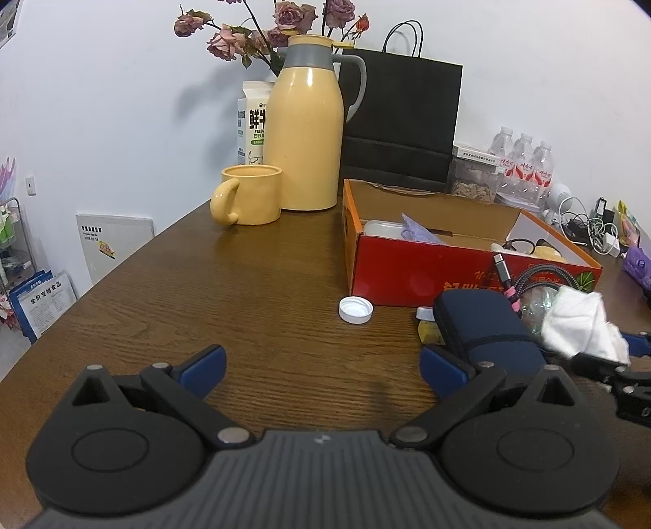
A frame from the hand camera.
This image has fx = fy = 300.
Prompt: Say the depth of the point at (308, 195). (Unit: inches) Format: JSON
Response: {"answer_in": 19.6}

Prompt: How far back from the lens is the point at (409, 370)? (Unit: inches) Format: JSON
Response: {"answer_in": 8.6}

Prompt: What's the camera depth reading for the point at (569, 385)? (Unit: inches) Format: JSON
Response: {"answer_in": 2.7}

